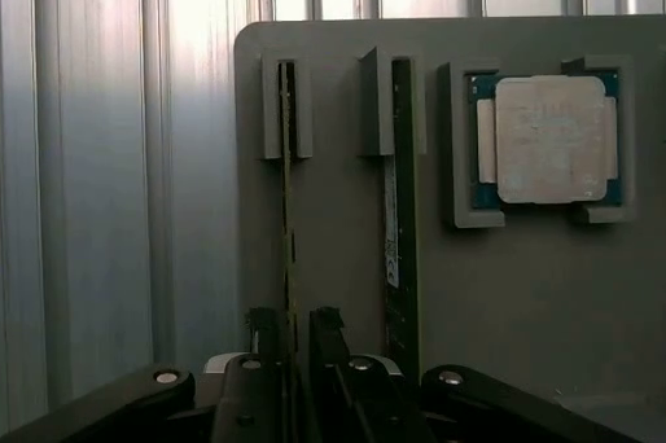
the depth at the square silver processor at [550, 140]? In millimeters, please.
around 171 millimeters
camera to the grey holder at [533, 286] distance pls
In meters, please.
around 0.184 meters
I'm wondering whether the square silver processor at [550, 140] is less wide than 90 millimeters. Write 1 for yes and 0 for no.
1
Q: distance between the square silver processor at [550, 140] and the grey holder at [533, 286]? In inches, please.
around 2.1 inches
